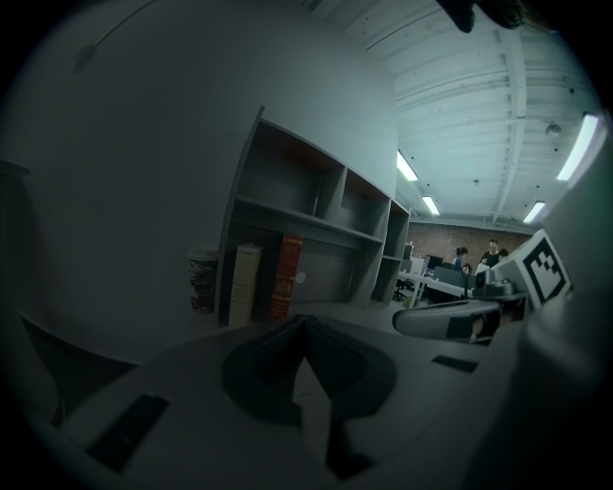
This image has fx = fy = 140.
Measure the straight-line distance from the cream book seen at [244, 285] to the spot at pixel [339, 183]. From the cream book seen at [244, 285] to the spot at pixel [339, 183] it is 42.4cm.
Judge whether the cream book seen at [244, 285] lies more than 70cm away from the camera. no
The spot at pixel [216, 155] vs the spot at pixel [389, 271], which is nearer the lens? From the camera's viewpoint, the closer of the spot at pixel [216, 155] and the spot at pixel [389, 271] is the spot at pixel [216, 155].
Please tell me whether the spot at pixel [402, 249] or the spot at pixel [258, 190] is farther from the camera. Checking the spot at pixel [402, 249] against the spot at pixel [258, 190], the farther from the camera turns out to be the spot at pixel [402, 249].
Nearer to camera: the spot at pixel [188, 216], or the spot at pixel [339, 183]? The spot at pixel [188, 216] and the spot at pixel [339, 183] differ in depth, and the closer of them is the spot at pixel [188, 216].
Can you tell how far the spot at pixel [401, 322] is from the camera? Along the camera's viewing axis, the spot at pixel [401, 322] is 13.3cm out.
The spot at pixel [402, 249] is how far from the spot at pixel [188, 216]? The straight-line distance between the spot at pixel [188, 216] and the spot at pixel [402, 249] is 99.5cm.
